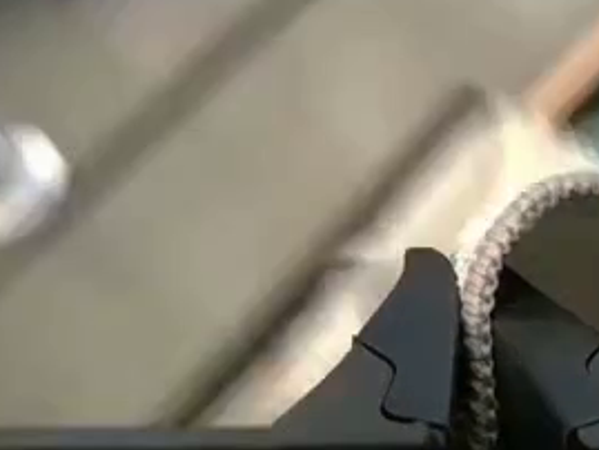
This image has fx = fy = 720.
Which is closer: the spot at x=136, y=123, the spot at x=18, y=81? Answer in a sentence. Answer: Measured from the camera, the closer of the spot at x=136, y=123 and the spot at x=18, y=81 is the spot at x=136, y=123.
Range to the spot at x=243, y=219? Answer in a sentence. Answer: The spot at x=243, y=219 is at a depth of 1.71 metres.
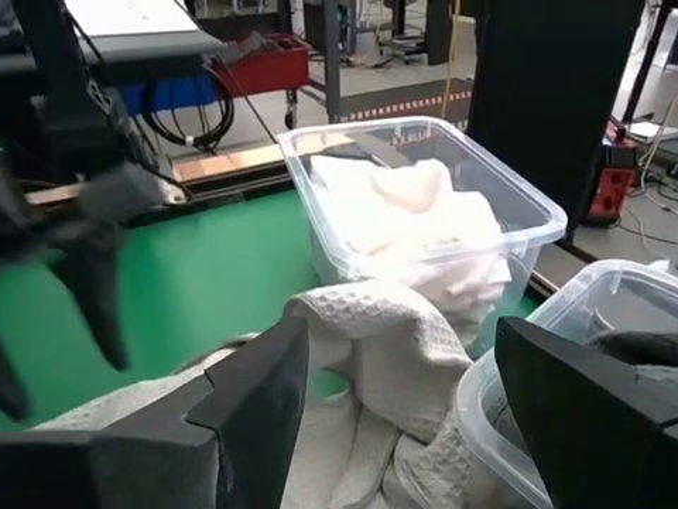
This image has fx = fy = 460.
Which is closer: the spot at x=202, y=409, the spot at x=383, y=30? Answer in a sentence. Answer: Measured from the camera, the closer of the spot at x=202, y=409 and the spot at x=383, y=30 is the spot at x=202, y=409.
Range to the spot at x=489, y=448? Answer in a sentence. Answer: The spot at x=489, y=448 is at a depth of 0.19 metres.
